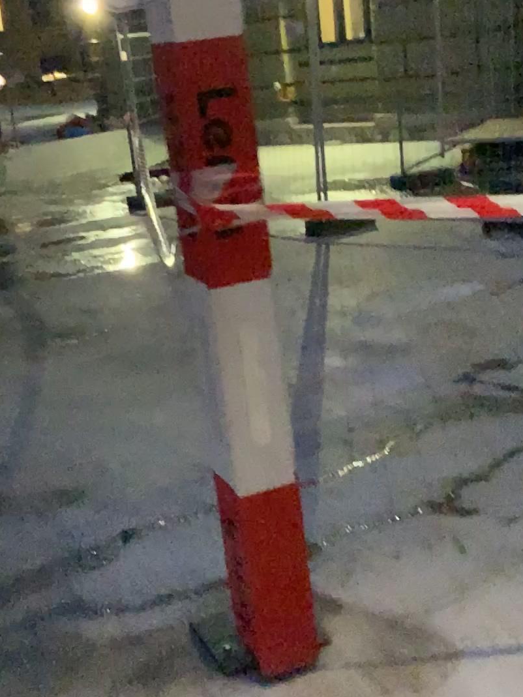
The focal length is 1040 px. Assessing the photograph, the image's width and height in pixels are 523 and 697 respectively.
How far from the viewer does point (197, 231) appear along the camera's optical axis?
2.29 m

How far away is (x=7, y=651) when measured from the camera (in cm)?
281

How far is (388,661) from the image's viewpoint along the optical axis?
8.55ft

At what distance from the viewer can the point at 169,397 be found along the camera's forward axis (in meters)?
4.81

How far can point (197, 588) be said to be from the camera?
3.08 metres

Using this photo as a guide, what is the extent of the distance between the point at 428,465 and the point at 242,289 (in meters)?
1.84

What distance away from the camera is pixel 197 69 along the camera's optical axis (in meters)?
2.21

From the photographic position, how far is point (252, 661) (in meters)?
2.60

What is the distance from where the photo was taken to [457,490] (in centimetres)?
364

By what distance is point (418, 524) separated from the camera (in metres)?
3.39

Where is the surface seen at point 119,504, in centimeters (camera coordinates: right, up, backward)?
(-51, -57, -374)

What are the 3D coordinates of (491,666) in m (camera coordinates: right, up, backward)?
(0.58, -0.79, -2.55)

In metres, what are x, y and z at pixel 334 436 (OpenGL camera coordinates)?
(0.30, -0.36, -4.27)
